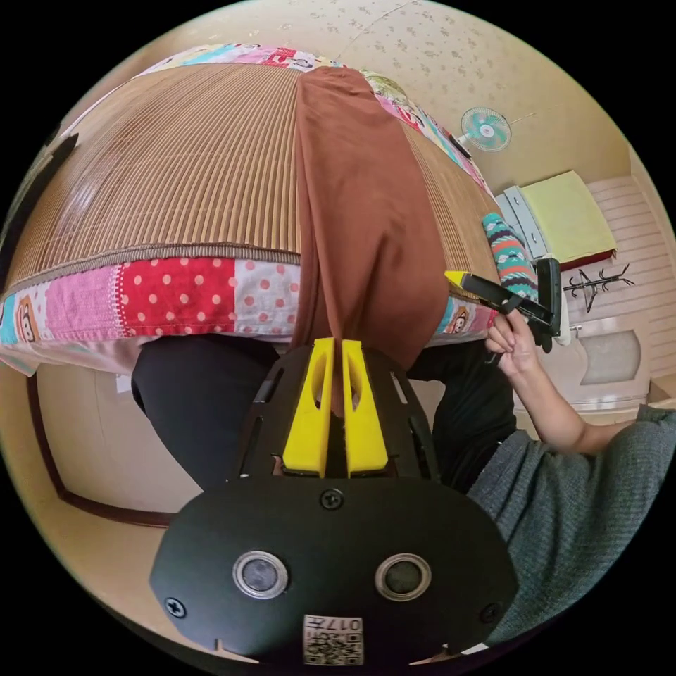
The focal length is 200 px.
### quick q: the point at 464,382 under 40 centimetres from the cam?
no

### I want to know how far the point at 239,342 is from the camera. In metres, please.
around 0.244 metres

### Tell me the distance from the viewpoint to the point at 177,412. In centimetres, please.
around 16.5 centimetres

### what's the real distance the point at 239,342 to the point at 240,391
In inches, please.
around 2.8 inches

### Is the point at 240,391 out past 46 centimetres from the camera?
no

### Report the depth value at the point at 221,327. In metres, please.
around 0.206 metres

